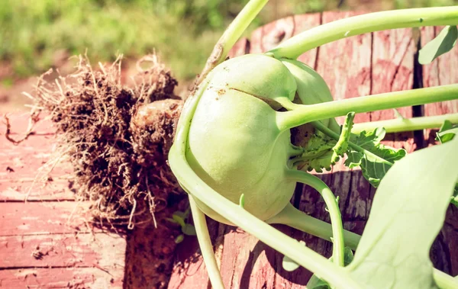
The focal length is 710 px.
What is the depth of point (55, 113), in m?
0.50
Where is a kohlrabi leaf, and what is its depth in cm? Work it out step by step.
Pixel: (373, 155)
Opposite edges: (362, 131), (382, 178)
Apparent size = √((382 - 362)² + (178 - 131)²) = 51 px
True size ≈ 2.9 cm
Distance from the camera = focal length × true size / apparent size = 710 × 2.9 / 51 = 40.4 cm
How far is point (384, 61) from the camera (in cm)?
54.2
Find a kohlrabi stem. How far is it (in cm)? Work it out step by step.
Pixel: (330, 209)
Opposite edges: (304, 171), (343, 264)
Apparent size = √((343 - 304)² + (264 - 171)²) = 101 px
True size ≈ 5.5 cm
Distance from the camera = focal length × true size / apparent size = 710 × 5.5 / 101 = 38.7 cm
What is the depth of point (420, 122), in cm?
47.6
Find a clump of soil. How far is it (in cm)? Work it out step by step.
Pixel: (117, 137)
Opposite edges: (84, 58), (146, 224)
Apparent size = √((146 - 84)² + (224 - 58)²) = 177 px
True size ≈ 12.4 cm
Distance from the camera = focal length × true size / apparent size = 710 × 12.4 / 177 = 49.7 cm
